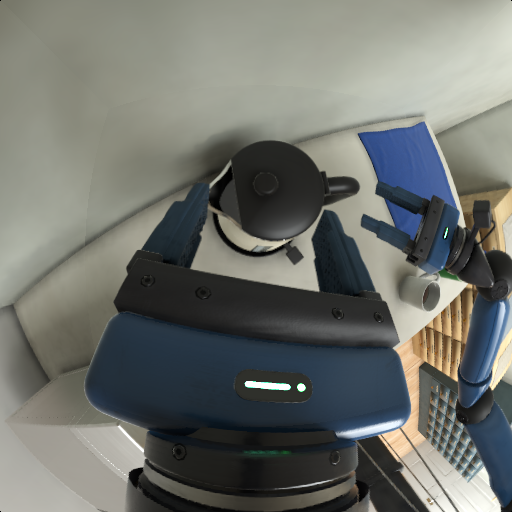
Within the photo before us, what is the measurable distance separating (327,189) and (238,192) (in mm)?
102

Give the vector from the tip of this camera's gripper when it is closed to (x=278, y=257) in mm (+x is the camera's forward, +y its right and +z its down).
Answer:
(305, 41, 34)

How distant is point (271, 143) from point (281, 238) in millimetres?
109

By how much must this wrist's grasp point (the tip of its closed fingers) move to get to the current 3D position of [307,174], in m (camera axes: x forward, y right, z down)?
(0.077, 0.052, -0.060)

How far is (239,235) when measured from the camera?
0.907ft

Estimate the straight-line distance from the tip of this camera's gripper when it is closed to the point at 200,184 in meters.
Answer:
0.048

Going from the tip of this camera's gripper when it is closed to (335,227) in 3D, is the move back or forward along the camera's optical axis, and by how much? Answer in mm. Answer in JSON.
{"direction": "back", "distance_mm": 22}

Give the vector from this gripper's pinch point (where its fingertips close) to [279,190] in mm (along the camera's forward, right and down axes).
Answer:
(73, 19, -39)

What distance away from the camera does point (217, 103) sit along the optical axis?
0.669 ft

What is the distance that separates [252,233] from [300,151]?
0.111m

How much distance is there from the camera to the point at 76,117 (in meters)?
0.112

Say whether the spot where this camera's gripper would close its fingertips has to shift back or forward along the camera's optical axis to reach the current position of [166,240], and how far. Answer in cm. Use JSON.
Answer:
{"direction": "back", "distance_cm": 6.2}

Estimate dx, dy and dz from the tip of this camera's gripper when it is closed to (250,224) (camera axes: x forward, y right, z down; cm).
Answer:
(7.7, -1.2, -0.3)

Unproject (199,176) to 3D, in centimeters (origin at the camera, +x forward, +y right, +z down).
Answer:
(41.7, -11.6, -16.4)

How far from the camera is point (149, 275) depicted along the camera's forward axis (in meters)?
0.062

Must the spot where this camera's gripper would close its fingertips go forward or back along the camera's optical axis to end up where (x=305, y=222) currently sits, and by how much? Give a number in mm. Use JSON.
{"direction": "forward", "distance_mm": 82}

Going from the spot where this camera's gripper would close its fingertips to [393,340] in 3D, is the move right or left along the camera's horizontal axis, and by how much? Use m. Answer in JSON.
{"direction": "right", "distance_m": 0.042}

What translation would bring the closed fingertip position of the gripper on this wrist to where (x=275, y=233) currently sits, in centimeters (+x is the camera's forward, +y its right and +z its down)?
(8.0, 1.5, 0.7)

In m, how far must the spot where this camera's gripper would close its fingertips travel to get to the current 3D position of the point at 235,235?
0.154

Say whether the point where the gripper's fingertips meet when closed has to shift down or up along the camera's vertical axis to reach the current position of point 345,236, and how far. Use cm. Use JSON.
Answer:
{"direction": "down", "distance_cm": 1.9}
